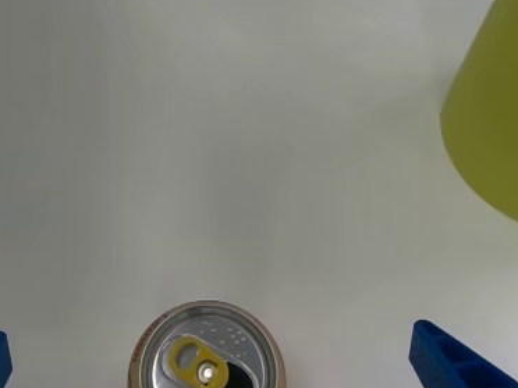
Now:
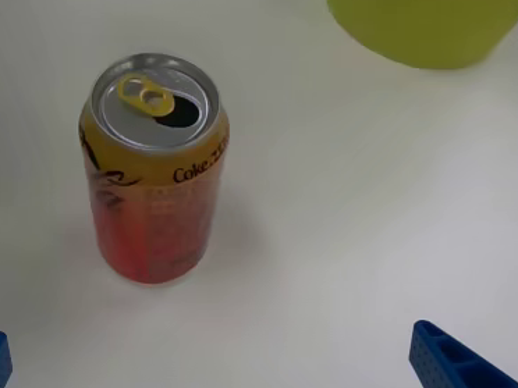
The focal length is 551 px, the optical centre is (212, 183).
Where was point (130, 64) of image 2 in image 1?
[186, 314]
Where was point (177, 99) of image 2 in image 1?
[232, 368]
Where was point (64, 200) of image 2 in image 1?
[123, 348]
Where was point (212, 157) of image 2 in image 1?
out of view
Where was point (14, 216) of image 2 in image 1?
[72, 359]
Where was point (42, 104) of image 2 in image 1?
[118, 228]
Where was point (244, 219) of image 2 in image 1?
out of view
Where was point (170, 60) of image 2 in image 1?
[234, 313]
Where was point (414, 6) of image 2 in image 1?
out of view
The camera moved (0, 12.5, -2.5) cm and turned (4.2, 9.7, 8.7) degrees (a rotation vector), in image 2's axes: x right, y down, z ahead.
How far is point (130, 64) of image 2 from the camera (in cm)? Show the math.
Same point in image 1: (186, 314)
Lens distortion: small
Corrected for the turn = (186, 314) rotated by (-4.2, -9.7, -8.7) degrees = (114, 370)
Disparity in y = 370 - 64 = 306 px
Pixels from centre = 370 - 183 = 187 px
Depth = (focal length * move down - pixels from centre * move ahead) / disparity = (551 * 12.5 - 187 * (-2.5)) / 306 = (6887.5 - (-467.5)) / 306 = 7355 / 306 = 24.0 cm
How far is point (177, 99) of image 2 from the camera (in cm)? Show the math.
Same point in image 1: (232, 368)
Lens distortion: small
Corrected for the turn = (232, 368) rotated by (-4.2, -9.7, -8.7) degrees = (170, 417)
Disparity in y = 417 - 99 = 318 px
Pixels from centre = 417 - 183 = 234 px
Depth = (focal length * move down - pixels from centre * move ahead) / disparity = (551 * 12.5 - 234 * (-2.5)) / 318 = (6887.5 - (-585)) / 318 = 7472.5 / 318 = 23.5 cm
